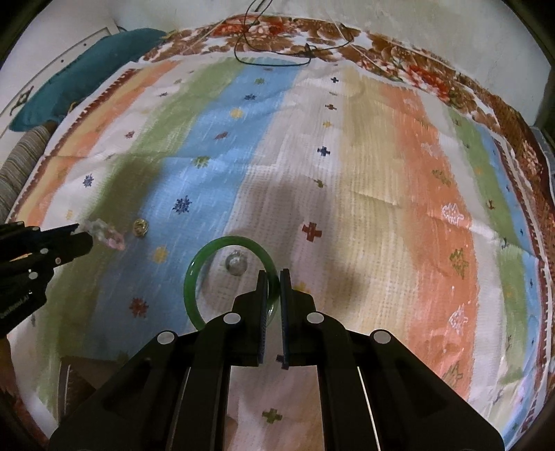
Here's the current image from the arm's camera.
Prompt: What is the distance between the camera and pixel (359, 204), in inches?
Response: Close to 8.4 inches.

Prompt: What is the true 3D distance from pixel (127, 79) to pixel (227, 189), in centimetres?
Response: It comes to 61.7 centimetres.

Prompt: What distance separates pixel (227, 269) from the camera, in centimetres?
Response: The camera is 18.2 centimetres from pixel (227, 269).

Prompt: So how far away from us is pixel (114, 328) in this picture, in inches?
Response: Looks like 5.8 inches.

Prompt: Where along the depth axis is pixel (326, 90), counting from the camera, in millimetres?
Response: About 330 millimetres from the camera.

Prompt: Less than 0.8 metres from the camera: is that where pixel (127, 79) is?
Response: Yes

